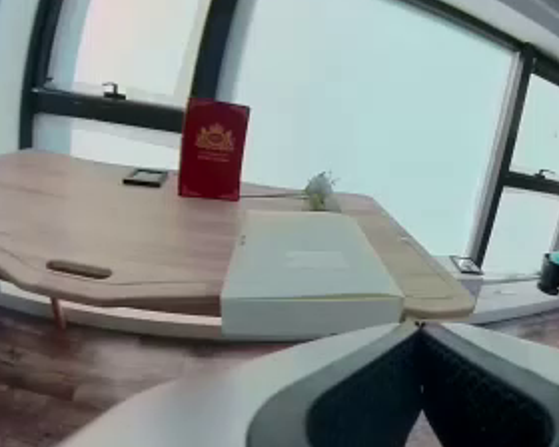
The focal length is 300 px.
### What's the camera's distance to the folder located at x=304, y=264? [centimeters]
About 46.7 cm.

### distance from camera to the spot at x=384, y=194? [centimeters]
156.1 cm.

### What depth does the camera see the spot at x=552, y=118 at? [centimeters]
It's about 135.0 cm away.

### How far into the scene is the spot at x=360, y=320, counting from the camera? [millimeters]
That's 400 mm.

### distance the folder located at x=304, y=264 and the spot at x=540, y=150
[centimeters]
I'd say 197.4 cm.

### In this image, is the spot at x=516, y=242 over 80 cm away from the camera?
Yes

